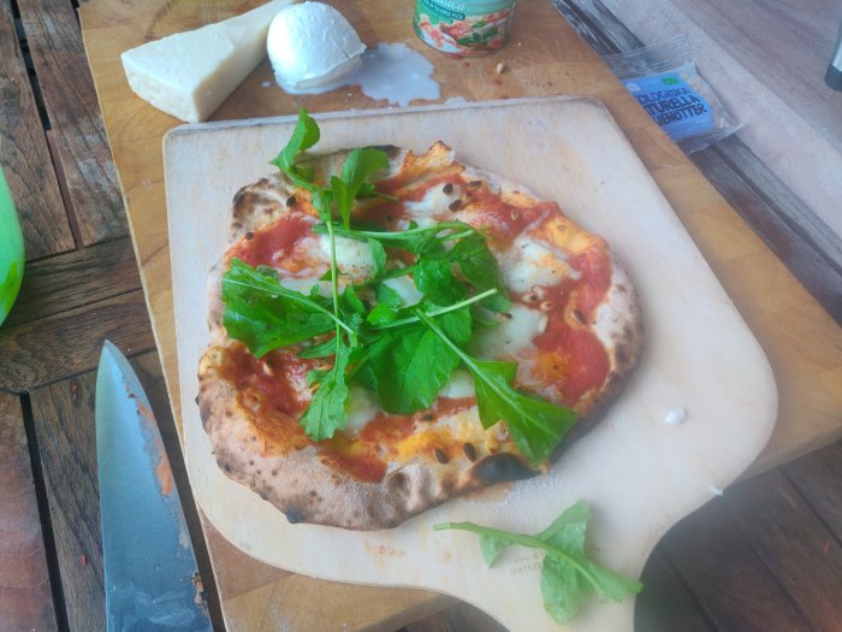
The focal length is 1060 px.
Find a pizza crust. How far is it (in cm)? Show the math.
Location: (410, 476)
Endpoints: (205, 429), (641, 320)
Span in pixels = sqrt((641 - 205)^2 + (429 - 320)^2) = 449 px
True span: about 25.7 cm
Distance = focal length * true span / span in pixels = 1060 * 25.7 / 449 = 60.7 cm
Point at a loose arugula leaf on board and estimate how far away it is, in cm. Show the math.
Location: (558, 561)
Endpoints: (433, 525), (635, 592)
Span in pixels = sqrt((635 - 433)^2 + (592 - 525)^2) = 213 px
True span: about 11.6 cm
Distance = focal length * true span / span in pixels = 1060 * 11.6 / 213 = 57.7 cm
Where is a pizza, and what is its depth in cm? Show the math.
Location: (407, 334)
Endpoints: (201, 377), (634, 294)
Span in pixels = sqrt((634 - 201)^2 + (377 - 294)^2) = 441 px
True span: about 26.4 cm
Distance = focal length * true span / span in pixels = 1060 * 26.4 / 441 = 63.5 cm
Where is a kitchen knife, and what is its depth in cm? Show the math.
Location: (140, 512)
Endpoints: (106, 341), (164, 630)
Span in pixels = sqrt((164 - 106)^2 + (630 - 341)^2) = 295 px
True span: about 17.3 cm
Distance = focal length * true span / span in pixels = 1060 * 17.3 / 295 = 62.2 cm
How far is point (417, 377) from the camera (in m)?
0.61
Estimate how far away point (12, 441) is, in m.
0.68
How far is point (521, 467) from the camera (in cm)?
60.6
